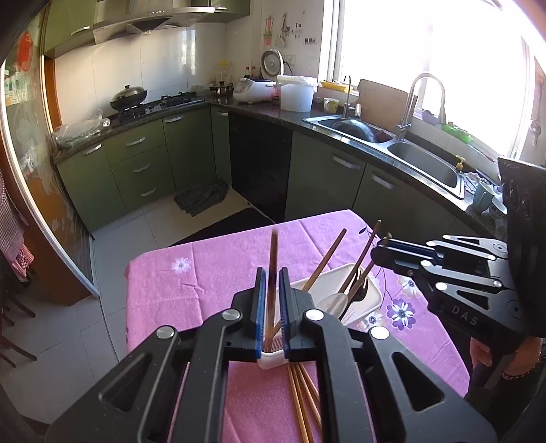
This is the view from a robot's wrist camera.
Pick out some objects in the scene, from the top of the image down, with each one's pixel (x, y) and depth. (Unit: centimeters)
1. clear plastic bag: [282, 80]; 100.2 cm
2. white rice cooker: [246, 90]; 117.1 cm
3. white plastic bucket: [296, 98]; 105.1 cm
4. black gas stove: [182, 99]; 142.9 cm
5. black wok: [122, 103]; 106.5 cm
6. wooden cutting board: [383, 106]; 96.3 cm
7. silver faucet: [404, 125]; 83.3 cm
8. stainless steel sink: [424, 163]; 82.9 cm
9. white plastic basket: [328, 283]; 22.6 cm

